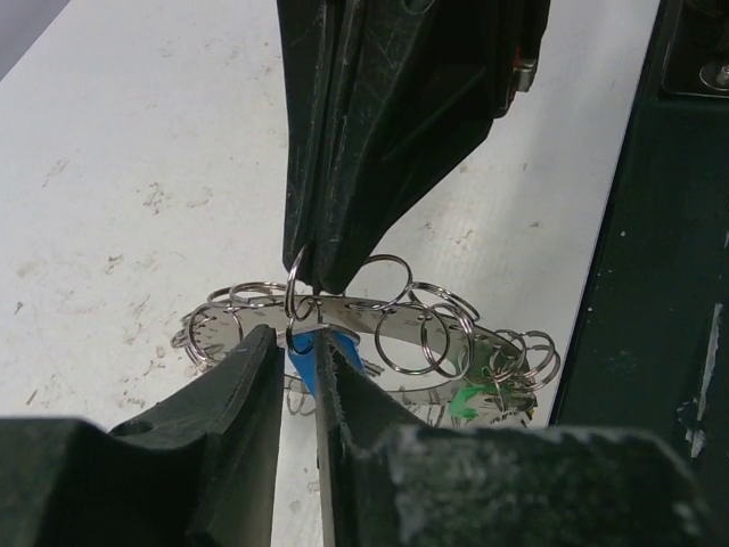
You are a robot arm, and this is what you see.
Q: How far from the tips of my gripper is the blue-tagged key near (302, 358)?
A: Approx. 0.3 inches.
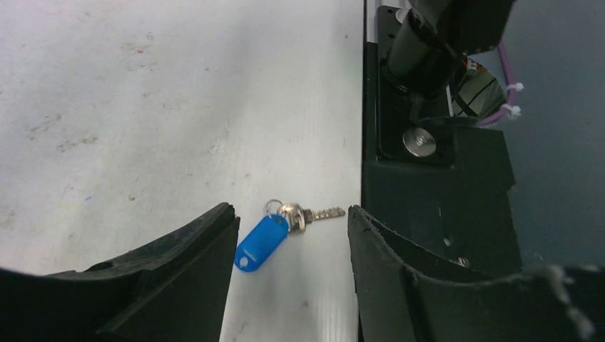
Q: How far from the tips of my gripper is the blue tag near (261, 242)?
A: Approx. 3.3 inches.
